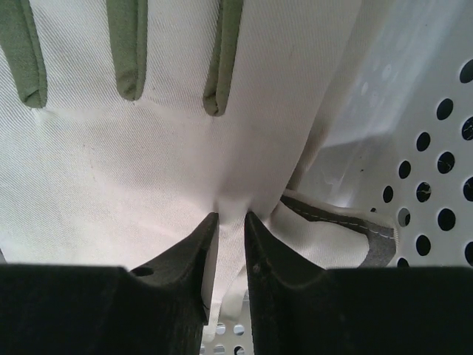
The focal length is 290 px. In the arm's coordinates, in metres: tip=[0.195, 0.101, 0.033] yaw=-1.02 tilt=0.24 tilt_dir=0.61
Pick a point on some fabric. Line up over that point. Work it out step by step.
Fabric: pixel (220, 69)
Going straight down, the gripper lands at: (232, 216)
Gap right in the image ≈ -0.003 m
Gap up in the image ≈ 0.075 m
Image right, in the arm's axes = (cos(yaw), sin(yaw)) = (cos(-1.02), sin(-1.02)) = (0.523, -0.852)
Image up, in the arm's axes = (-sin(yaw), cos(yaw)) = (0.852, 0.523)
Move = gap right × image right + gap up × image up = -0.003 × (0.523, -0.852) + 0.075 × (0.852, 0.523) = (0.062, 0.042) m
Goal = tip + move = (0.195, 0.101) + (0.062, 0.042) = (0.257, 0.143) m
Distance to move = √(0.062² + 0.042²) = 0.075 m
Lined up before moving (within 0.02 m)? 0.075 ≥ 0.02, so no
